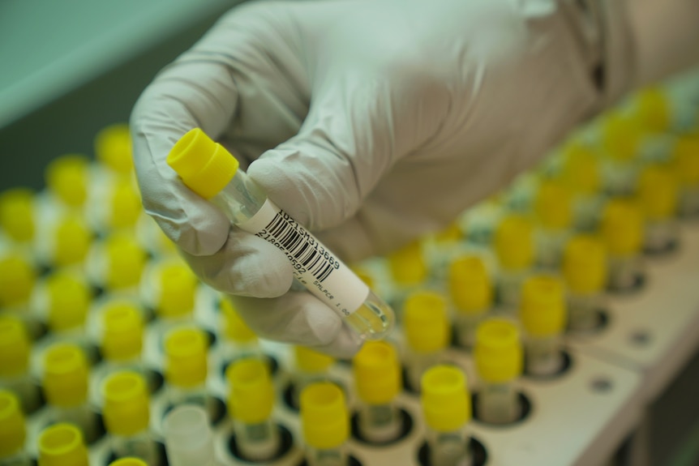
Input: 30 mm: is the yellow screw cap at pixel (202, 163) wider than that? Return a boolean.
Output: False
Input: Length of the white label on vial at pixel (309, 259) (longest side), in mm? A rough figure will do. Digits only.
Output: 38
Input: how long is the barcode on label
Measure in mm. A rough figure will do. Digits only.
Output: 21
Input: How long does the sample vial at pixel (279, 232) measure from end to end, in mm? A rough figure will do. Digits only.
Output: 76
Input: what depth is the white label on vial at pixel (309, 259) at
Measure in mm. A rough figure will do. Digits only.
Output: 321
